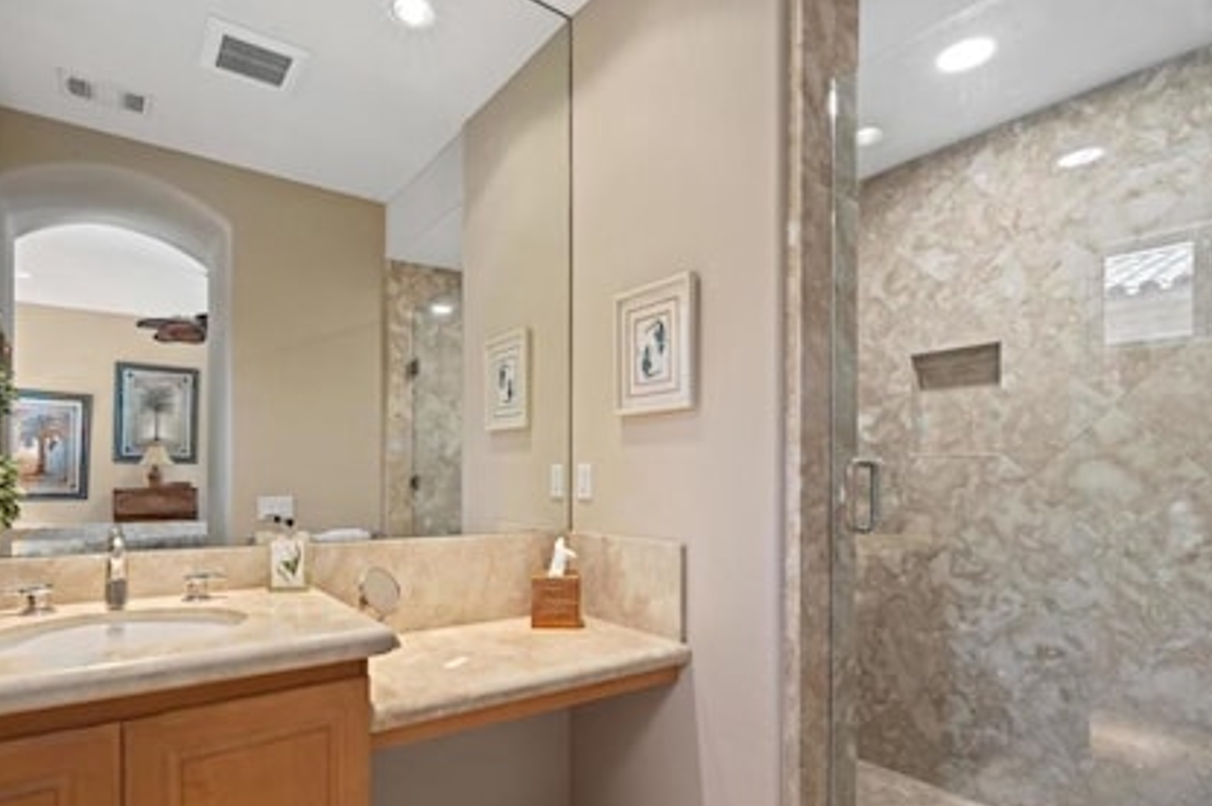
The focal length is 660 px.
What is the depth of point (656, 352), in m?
1.765
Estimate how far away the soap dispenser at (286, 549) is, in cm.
163.8
